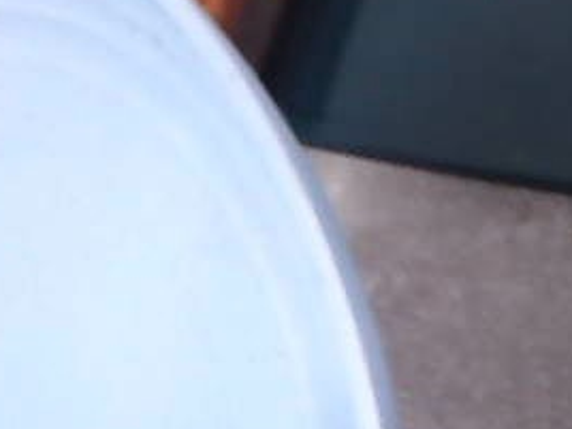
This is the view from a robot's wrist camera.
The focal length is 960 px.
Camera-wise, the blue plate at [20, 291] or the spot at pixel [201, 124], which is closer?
the spot at pixel [201, 124]
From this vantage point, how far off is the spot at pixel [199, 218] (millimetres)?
165 millimetres or so.
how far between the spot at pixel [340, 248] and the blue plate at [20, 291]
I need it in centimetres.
Roughly 9.8 centimetres in a straight line.
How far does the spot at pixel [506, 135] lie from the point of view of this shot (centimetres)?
Close to 38.7 centimetres.
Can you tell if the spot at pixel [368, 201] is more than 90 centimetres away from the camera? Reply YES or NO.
NO
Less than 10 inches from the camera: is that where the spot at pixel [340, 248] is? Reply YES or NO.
YES
